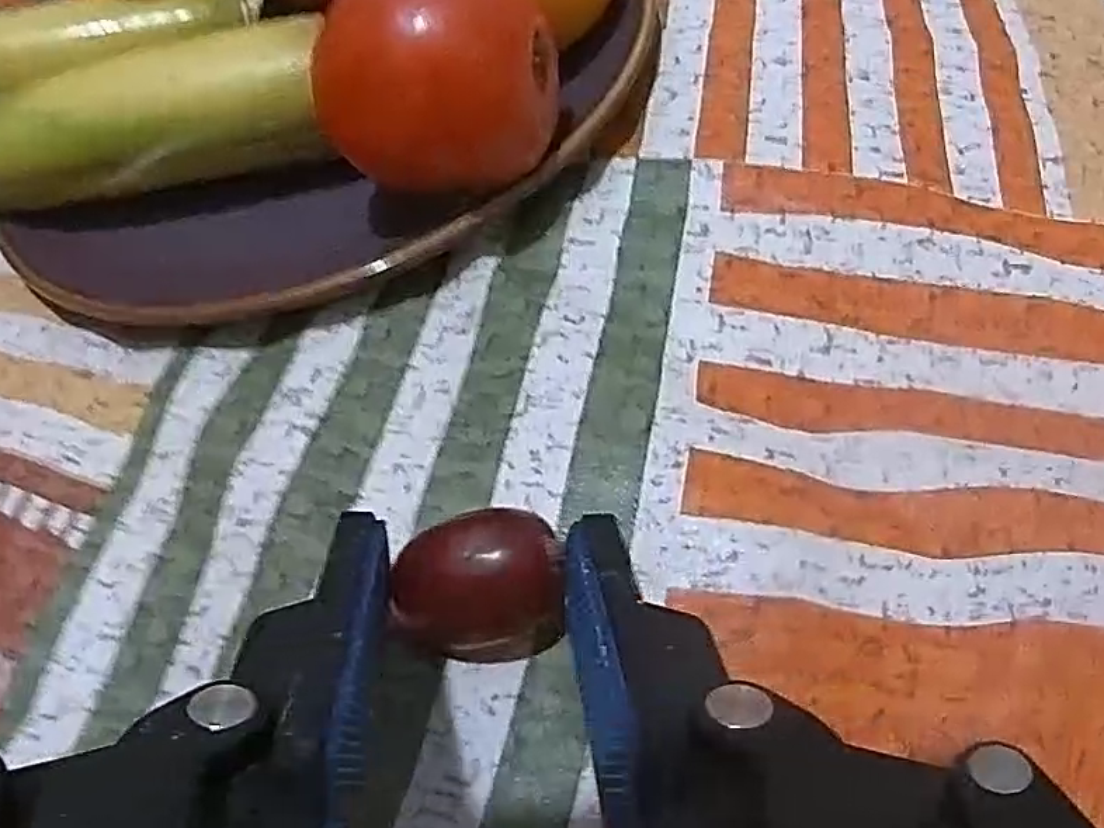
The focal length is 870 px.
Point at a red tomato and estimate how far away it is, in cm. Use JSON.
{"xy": [434, 58], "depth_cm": 14.9}
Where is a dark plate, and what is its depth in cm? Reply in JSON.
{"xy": [270, 242], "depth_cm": 19.6}
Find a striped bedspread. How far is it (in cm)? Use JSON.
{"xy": [996, 331], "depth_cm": 14.8}
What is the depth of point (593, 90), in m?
0.188
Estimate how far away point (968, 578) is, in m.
0.119
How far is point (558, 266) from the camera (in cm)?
17.3
